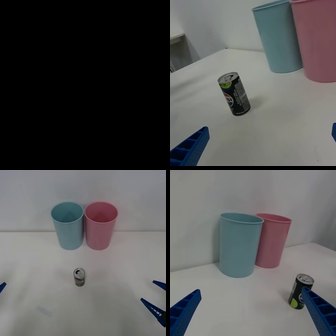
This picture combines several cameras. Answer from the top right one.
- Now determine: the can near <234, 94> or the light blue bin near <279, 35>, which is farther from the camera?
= light blue bin
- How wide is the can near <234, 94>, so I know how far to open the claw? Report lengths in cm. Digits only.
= 5.1
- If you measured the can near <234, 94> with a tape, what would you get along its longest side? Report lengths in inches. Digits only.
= 4.5
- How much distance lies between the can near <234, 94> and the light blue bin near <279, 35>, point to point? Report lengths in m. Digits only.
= 0.237
